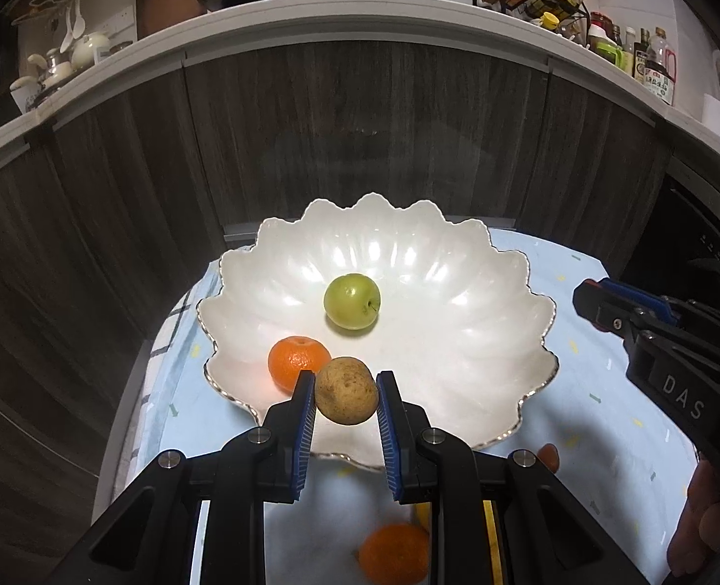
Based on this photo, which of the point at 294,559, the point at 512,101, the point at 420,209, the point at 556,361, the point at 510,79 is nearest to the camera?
the point at 294,559

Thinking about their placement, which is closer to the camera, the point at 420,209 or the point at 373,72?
the point at 420,209

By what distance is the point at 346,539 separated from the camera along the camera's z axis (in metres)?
0.146

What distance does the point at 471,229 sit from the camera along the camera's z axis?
11.72 inches

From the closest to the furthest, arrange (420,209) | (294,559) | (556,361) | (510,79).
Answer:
(294,559) < (556,361) < (420,209) < (510,79)

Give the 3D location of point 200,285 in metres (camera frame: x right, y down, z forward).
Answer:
(-0.190, -0.009, 0.322)

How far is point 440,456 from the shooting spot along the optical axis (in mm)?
65

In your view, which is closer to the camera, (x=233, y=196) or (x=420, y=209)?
(x=420, y=209)

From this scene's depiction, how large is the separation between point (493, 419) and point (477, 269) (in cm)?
16.7

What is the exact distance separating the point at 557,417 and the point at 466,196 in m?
0.417

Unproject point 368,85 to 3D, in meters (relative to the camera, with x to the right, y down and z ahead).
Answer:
(0.016, -0.307, 0.370)

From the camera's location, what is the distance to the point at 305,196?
0.496m

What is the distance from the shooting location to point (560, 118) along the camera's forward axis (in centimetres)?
38.6

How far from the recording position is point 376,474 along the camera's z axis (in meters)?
0.182

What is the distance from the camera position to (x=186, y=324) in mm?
270

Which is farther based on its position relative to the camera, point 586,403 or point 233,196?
point 233,196

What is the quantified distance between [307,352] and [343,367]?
0.101 meters

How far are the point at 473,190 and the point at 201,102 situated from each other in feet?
1.601

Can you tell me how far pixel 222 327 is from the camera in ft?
0.700

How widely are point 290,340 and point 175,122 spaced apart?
0.429 meters

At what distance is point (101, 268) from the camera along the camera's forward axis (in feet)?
1.780

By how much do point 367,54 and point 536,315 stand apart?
0.402m

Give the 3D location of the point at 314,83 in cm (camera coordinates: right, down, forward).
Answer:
(-6.3, -30.8, 36.2)
